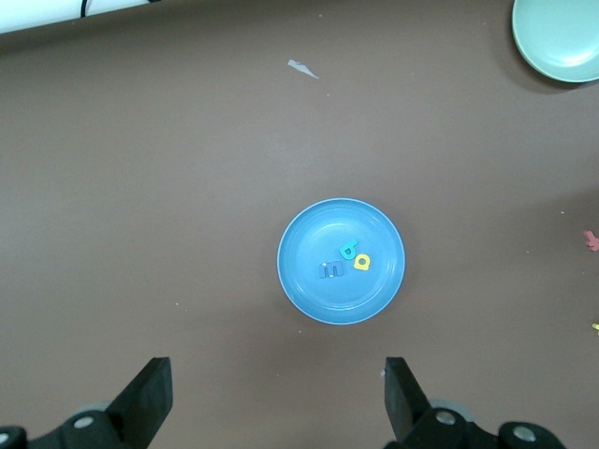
> depth from camera for the blue plate near x=342, y=256
Give it in mm. A rough figure will do.
577 mm
> How far left/right must the TCP travel to sit in line with the blue plate near x=342, y=256? Give it in mm. A rough figure will do.
right: 72 mm
